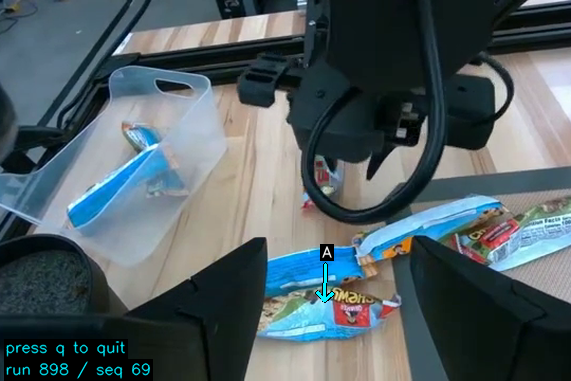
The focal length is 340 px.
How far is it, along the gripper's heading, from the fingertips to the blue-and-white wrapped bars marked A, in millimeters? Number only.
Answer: 120
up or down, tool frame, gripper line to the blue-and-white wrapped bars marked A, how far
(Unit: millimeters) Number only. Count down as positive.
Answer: 109
